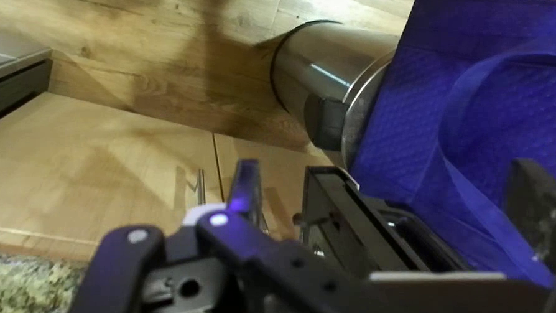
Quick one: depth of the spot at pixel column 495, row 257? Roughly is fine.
~444 mm

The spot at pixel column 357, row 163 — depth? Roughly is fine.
~654 mm

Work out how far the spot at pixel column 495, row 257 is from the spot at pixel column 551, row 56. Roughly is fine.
~201 mm

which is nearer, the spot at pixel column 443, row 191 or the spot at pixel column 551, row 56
the spot at pixel column 551, row 56

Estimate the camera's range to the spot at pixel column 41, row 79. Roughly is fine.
~1089 mm

